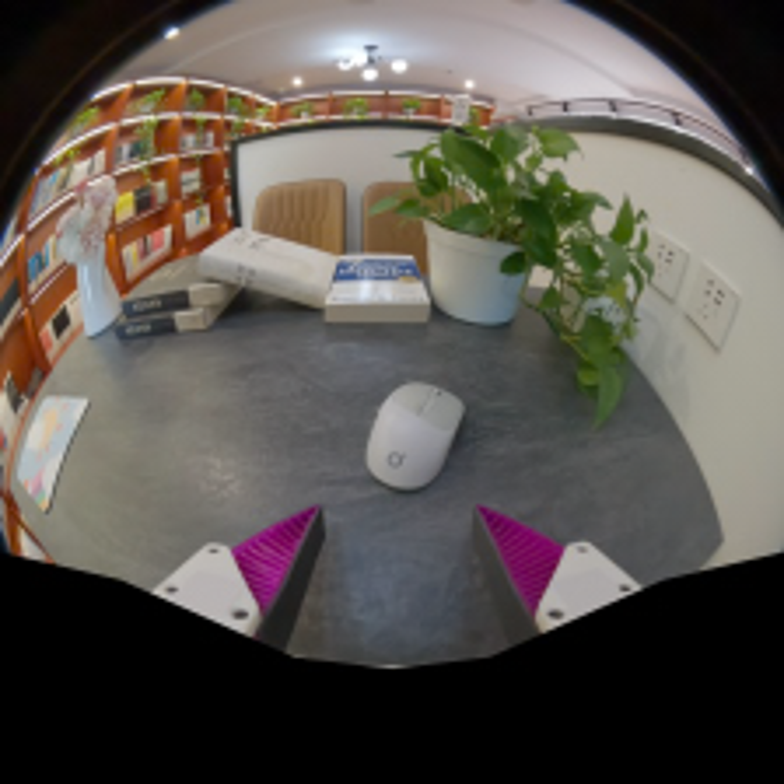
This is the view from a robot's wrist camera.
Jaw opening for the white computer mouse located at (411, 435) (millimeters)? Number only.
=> 59
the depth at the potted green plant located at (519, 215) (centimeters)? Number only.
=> 25.0
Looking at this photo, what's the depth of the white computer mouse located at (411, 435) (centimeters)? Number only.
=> 22.2
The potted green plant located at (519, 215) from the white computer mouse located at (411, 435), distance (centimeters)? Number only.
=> 23.9
